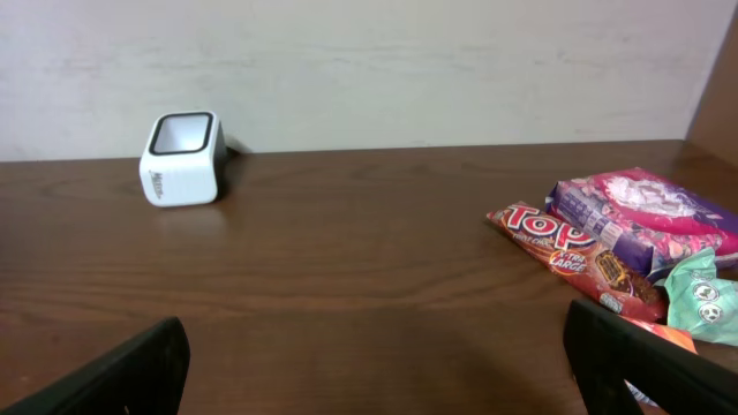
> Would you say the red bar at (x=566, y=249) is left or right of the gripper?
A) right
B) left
A)
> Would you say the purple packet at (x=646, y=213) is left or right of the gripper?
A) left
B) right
B)
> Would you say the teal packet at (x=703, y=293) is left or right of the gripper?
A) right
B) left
A)
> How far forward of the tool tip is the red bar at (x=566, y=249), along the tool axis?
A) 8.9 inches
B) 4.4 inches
A)
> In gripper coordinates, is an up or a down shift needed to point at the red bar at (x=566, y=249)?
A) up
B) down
B)
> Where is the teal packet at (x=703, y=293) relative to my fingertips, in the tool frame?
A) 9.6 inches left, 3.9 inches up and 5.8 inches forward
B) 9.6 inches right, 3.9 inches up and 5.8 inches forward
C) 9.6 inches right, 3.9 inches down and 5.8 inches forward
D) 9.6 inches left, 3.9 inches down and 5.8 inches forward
C)
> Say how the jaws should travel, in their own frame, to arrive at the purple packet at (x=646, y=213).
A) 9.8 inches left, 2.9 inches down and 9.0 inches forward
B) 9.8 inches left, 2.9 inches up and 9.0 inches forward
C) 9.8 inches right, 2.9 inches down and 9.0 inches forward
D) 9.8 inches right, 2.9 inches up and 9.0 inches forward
C)
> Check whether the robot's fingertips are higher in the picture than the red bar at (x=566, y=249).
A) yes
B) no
B)
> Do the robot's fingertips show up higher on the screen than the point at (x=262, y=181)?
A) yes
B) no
B)
